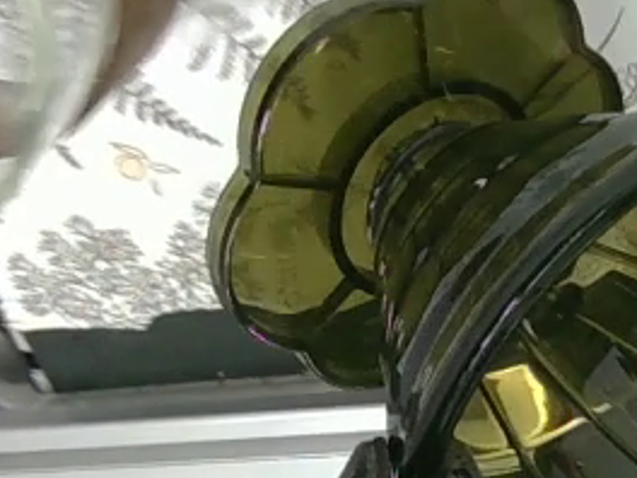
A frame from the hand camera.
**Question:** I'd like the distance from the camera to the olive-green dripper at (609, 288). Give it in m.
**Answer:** Approx. 0.190 m.

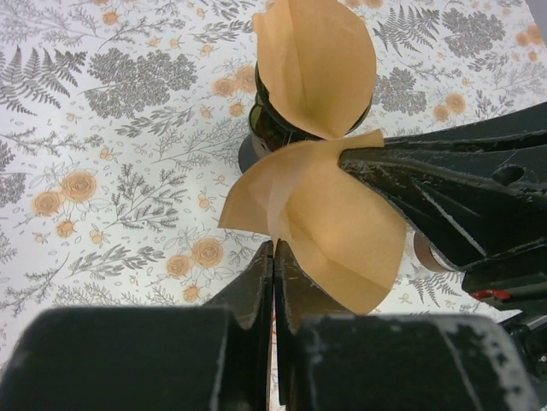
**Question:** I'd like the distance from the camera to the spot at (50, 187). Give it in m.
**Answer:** Approx. 0.413 m.

